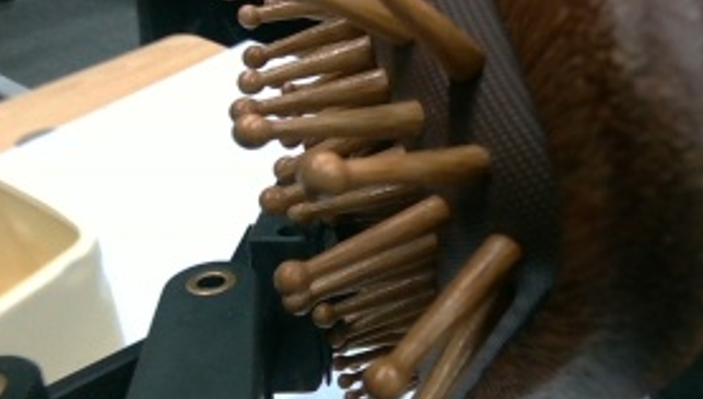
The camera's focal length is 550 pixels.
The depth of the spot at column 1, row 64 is 69.6 inches.
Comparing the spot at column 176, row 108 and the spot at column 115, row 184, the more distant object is the spot at column 176, row 108.
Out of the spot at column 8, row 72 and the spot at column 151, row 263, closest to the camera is the spot at column 151, row 263.
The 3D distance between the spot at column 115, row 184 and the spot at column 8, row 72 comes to 63.2 inches.
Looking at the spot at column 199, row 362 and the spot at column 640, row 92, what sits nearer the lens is the spot at column 640, row 92.
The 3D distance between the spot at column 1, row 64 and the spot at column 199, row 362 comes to 80.2 inches.
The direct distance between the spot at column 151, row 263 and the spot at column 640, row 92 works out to 13.9 inches.
